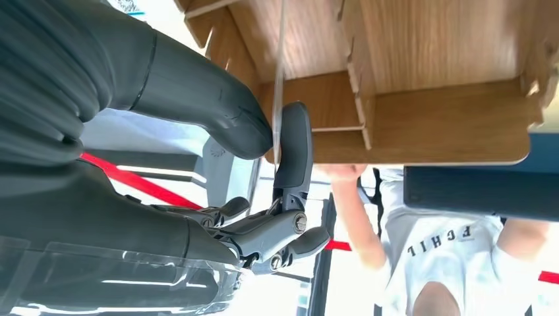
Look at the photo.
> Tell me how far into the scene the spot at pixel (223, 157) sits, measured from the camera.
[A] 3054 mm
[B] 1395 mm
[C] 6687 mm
[B] 1395 mm
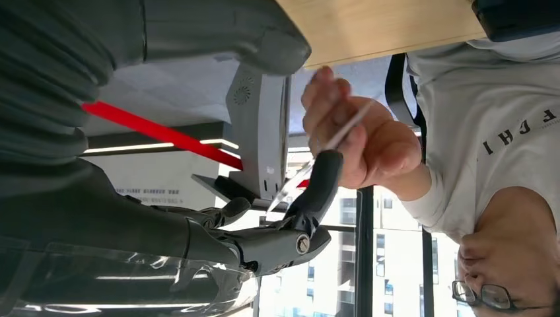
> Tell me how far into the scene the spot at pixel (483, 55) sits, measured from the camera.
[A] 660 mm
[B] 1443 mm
[A] 660 mm
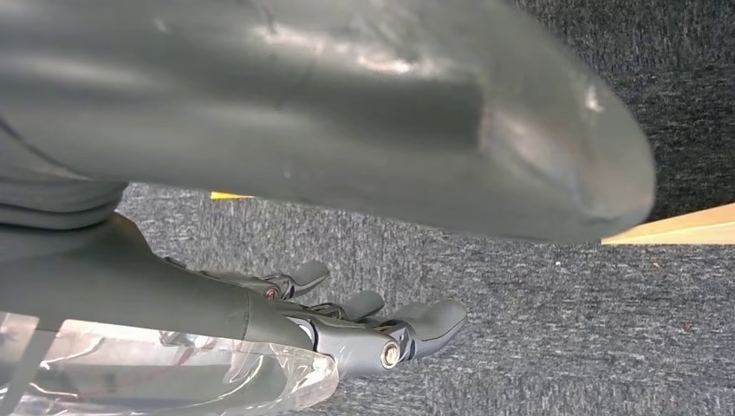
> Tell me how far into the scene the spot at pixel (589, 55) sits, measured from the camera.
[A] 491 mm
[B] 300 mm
[A] 491 mm
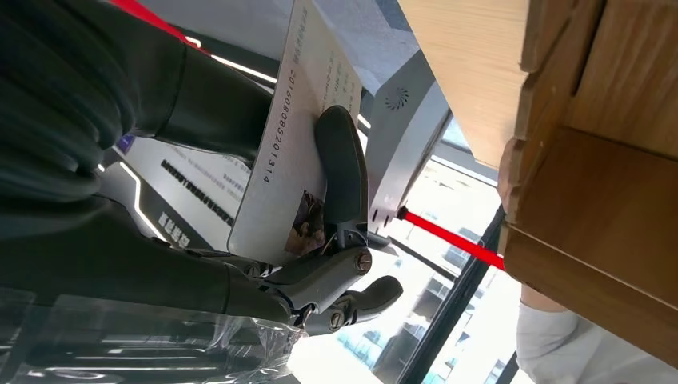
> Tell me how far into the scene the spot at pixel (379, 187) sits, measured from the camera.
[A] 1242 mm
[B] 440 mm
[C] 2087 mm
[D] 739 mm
[A] 1242 mm
